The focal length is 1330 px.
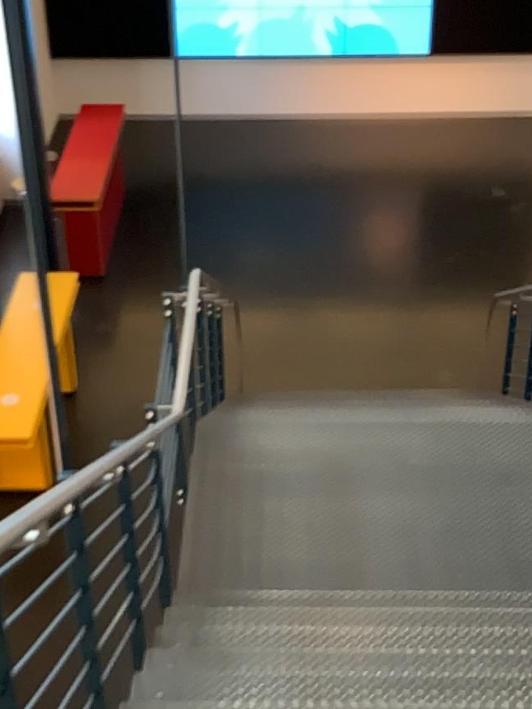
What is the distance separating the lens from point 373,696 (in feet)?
13.3

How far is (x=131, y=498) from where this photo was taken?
4.57 metres

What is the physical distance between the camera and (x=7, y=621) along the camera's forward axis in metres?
2.80

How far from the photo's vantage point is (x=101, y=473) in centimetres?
402
